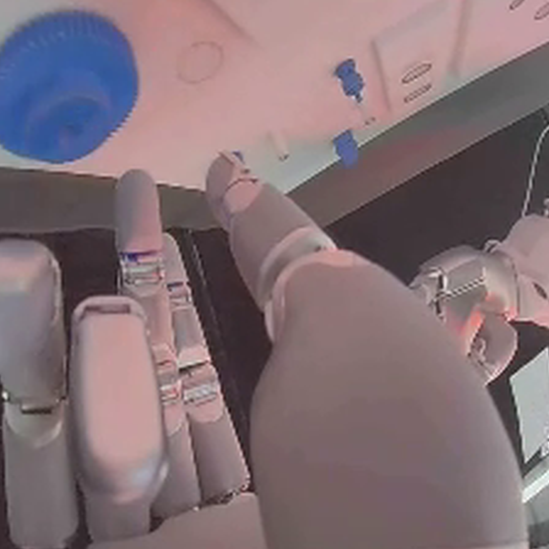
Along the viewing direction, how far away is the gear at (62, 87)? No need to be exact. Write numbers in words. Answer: Nine centimetres
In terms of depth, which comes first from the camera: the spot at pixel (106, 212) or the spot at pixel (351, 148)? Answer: The spot at pixel (106, 212)
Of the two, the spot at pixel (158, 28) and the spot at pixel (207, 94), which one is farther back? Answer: The spot at pixel (207, 94)
